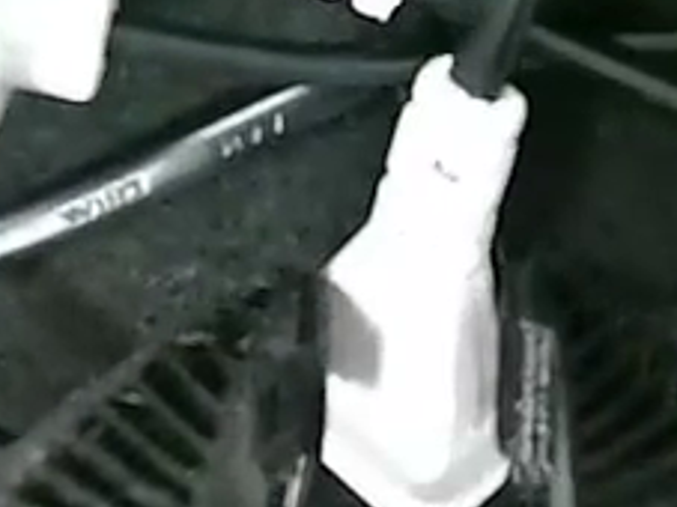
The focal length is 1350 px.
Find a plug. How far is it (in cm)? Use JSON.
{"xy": [439, 219], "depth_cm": 11.2}
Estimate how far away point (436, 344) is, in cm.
11.7
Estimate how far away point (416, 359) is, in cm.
11.8
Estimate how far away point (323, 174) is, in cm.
12.3
